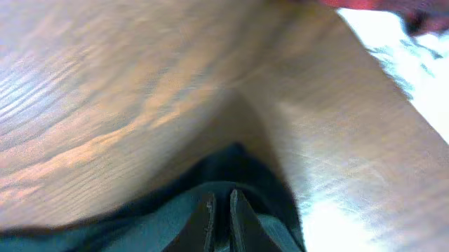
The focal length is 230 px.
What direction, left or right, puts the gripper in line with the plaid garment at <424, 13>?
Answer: The answer is right.
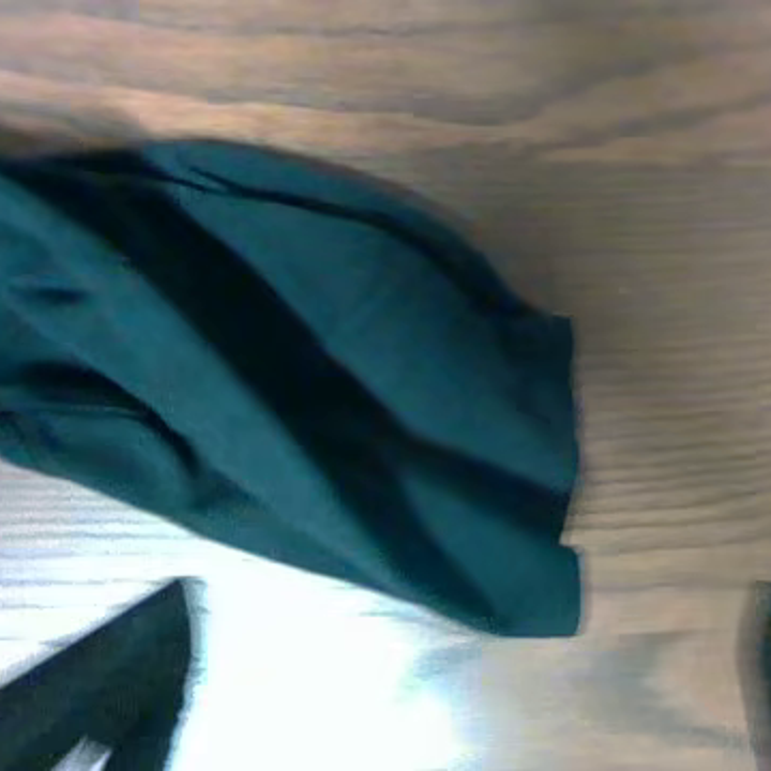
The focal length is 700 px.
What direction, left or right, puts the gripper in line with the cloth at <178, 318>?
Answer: The answer is left.
